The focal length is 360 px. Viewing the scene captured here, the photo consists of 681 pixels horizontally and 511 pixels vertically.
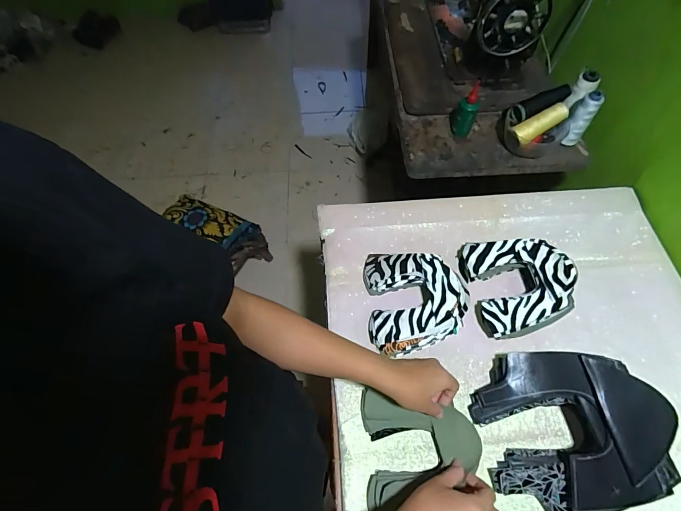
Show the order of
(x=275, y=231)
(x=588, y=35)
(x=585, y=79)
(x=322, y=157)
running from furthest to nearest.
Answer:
(x=322, y=157) → (x=275, y=231) → (x=588, y=35) → (x=585, y=79)

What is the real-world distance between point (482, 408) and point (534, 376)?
0.08 metres

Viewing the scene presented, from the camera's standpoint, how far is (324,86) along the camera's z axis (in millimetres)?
2071

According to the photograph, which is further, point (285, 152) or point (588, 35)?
point (285, 152)

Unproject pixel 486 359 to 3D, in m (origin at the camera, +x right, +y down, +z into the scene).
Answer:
(0.227, 0.161, 0.554)

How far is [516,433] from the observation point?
1.653ft

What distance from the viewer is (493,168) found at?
0.78 m

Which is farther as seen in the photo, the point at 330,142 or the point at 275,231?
the point at 330,142

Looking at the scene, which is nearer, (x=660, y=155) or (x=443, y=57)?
(x=660, y=155)

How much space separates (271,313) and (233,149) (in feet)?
5.20

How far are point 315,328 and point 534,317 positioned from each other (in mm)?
345

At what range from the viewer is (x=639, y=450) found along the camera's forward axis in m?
0.41

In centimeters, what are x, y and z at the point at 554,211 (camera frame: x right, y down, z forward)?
(40.5, -8.4, 67.5)

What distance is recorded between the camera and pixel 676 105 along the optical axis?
2.010 feet

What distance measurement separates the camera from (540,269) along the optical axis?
563mm

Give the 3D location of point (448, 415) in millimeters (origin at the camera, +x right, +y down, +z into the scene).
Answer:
(148, 219, 489)

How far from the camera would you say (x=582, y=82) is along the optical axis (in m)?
0.72

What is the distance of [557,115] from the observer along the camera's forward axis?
71.4cm

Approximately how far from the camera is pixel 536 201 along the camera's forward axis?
68.7cm

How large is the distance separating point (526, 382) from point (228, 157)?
5.384ft

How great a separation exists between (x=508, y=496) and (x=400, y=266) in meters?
0.34

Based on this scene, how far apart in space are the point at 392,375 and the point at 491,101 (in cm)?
69.2

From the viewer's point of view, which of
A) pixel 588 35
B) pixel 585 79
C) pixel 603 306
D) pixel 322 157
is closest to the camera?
pixel 603 306
